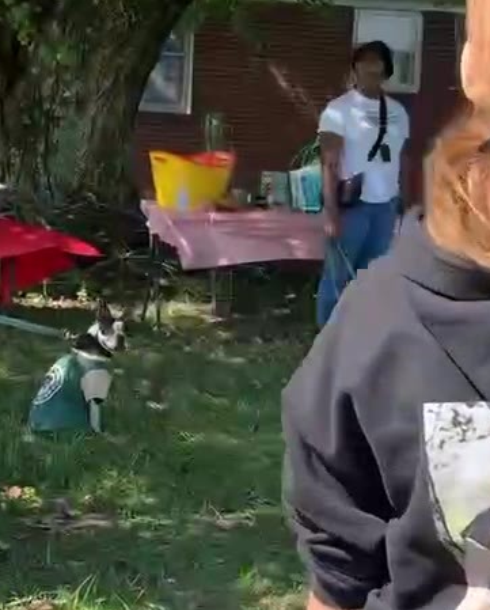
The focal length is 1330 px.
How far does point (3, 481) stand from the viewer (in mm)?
5306

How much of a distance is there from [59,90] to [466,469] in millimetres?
9531

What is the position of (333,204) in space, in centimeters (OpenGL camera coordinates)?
(52, 59, -792)

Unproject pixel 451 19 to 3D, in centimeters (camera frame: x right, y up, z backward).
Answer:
(304, 420, -2017)

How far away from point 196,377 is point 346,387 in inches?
244

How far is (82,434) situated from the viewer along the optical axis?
592 centimetres

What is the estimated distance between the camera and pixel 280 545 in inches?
189

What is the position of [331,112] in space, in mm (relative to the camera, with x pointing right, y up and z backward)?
(499, 1109, -7819)

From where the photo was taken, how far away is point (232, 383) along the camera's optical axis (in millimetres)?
7359

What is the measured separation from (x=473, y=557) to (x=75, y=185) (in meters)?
9.48

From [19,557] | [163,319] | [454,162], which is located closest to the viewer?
[454,162]

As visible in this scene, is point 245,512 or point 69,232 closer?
point 245,512

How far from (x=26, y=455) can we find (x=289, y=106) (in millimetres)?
14778

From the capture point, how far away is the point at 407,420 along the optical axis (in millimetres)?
1191

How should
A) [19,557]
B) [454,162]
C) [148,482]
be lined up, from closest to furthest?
[454,162]
[19,557]
[148,482]

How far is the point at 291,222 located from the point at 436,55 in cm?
1179

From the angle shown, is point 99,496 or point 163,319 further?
point 163,319

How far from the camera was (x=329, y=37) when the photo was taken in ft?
65.1

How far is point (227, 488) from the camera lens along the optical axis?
213 inches

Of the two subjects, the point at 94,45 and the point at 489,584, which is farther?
the point at 94,45

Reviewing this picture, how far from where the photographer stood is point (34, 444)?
18.9 ft

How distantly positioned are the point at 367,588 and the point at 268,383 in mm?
6105

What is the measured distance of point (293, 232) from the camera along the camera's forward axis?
903cm
